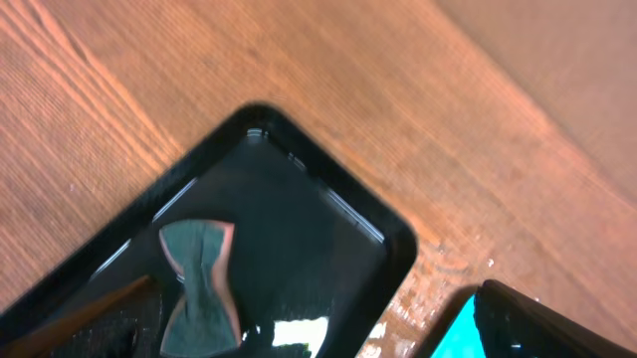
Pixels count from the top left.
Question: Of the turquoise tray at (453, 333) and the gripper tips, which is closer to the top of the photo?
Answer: The gripper tips are closer to the top edge than the turquoise tray at (453, 333).

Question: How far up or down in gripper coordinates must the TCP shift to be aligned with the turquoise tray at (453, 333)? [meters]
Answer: The gripper's vertical error to the turquoise tray at (453, 333), expressed in its own frame, is 0.177 m down.

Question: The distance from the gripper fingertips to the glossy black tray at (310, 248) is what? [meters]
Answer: About 0.180 m.

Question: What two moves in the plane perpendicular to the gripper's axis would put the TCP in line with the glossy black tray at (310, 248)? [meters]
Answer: Go 0.008 m to the left and 0.100 m down.

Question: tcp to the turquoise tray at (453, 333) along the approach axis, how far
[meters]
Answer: Around 0.126 m forward.

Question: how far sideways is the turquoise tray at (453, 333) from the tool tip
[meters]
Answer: Close to 0.119 m to the right.

